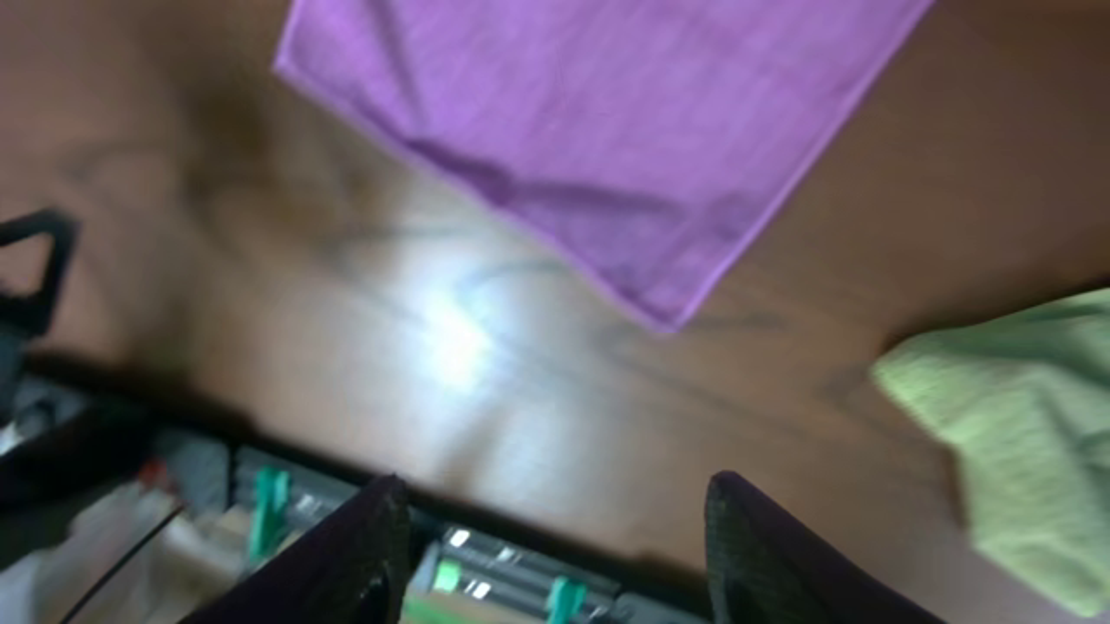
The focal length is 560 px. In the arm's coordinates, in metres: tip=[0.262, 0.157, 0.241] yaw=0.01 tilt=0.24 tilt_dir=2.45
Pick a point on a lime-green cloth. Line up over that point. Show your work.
Lime-green cloth: at (999, 382)
Spot straight below the gripper: (630, 260)
Offset right in the image: about 0.173 m
Offset up in the image: about -0.041 m
Image right, in the arm's axes = (cos(yaw), sin(yaw)) = (cos(0.01), sin(0.01)) = (1.000, 0.010)
Image up, in the arm's axes = (-sin(yaw), cos(yaw)) = (-0.010, 1.000)
Move = offset right * image right + offset up * image up = 0.173 * (1.000, 0.010) + (-0.041) * (-0.010, 1.000) = (0.173, -0.039) m
Goal = tip + move = (0.262, 0.157) + (0.173, -0.039) = (0.435, 0.118) m
Distance to move = sqrt(0.173^2 + (-0.039)^2) = 0.177 m
Lined up before the move (within 0.02 m)? 0.177 >= 0.02, so no
